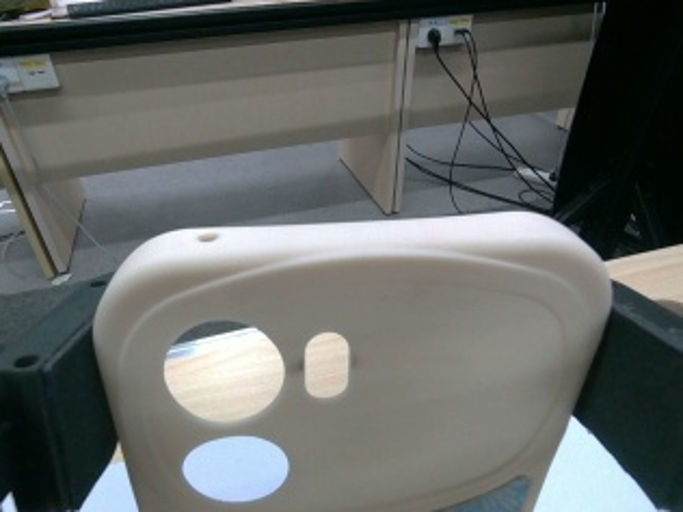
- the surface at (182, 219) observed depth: 181.2 cm
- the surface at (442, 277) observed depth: 7.3 cm
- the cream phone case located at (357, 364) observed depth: 7.7 cm
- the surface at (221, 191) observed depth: 199.4 cm
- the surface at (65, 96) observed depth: 124.8 cm
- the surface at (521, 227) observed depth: 7.7 cm
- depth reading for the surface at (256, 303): 7.0 cm
